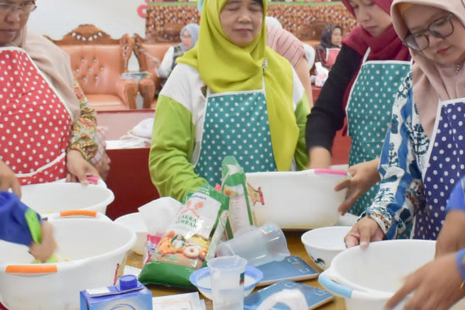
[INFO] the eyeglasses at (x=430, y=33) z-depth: 231.4 centimeters
